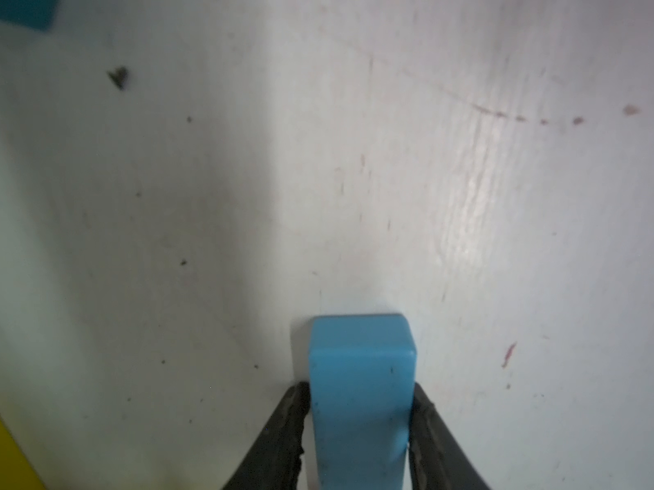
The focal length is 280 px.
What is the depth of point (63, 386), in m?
0.092
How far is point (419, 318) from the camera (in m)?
0.085
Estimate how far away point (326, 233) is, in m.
0.074
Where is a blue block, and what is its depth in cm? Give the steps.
Pixel: (361, 351)
Opposite edges: (311, 402), (412, 402)
Apparent size = 412 - 311 = 101 px
Actual size ~ 2.8 cm
Distance from the camera = focal length * actual size / apparent size = 280 * 2.8 / 101 = 7.8 cm
